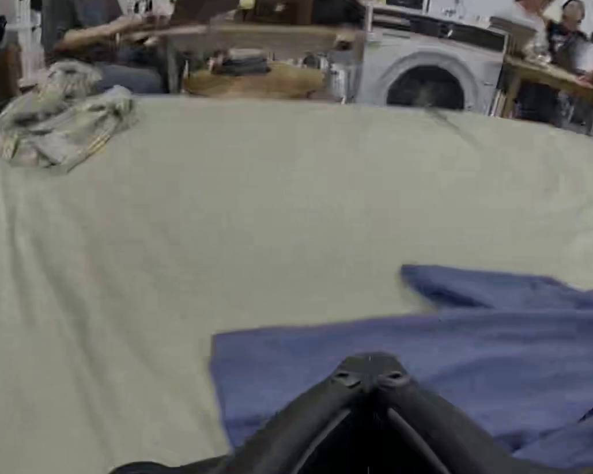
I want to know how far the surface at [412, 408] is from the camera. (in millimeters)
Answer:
It's about 75 millimeters away.
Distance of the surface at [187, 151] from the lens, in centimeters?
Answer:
That's 57.4 centimeters.
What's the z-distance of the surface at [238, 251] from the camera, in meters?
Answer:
0.381 meters from the camera.
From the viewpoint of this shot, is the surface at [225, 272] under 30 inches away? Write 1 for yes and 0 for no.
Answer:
1
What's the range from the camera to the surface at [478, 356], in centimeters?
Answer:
The camera is 25.3 centimeters from the surface at [478, 356].
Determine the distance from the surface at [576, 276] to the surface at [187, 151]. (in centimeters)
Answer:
roughly 66.2 centimeters
